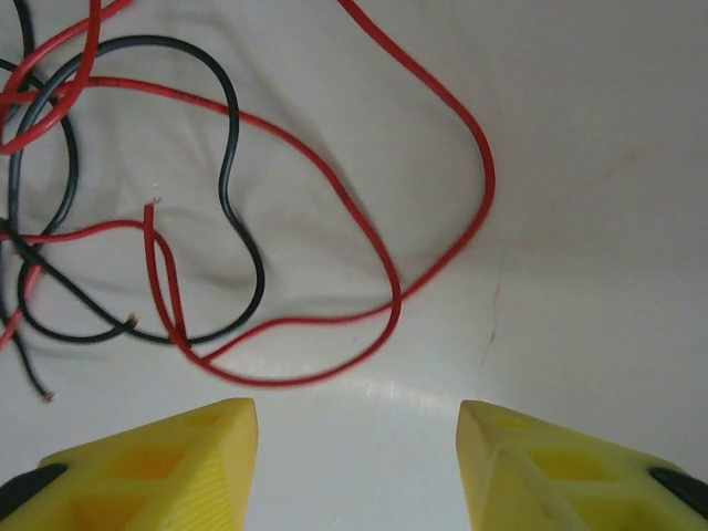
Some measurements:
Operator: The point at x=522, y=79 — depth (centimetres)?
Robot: 14.2 cm
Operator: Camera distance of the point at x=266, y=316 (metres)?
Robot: 0.171 m
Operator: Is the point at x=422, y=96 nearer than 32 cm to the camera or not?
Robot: yes
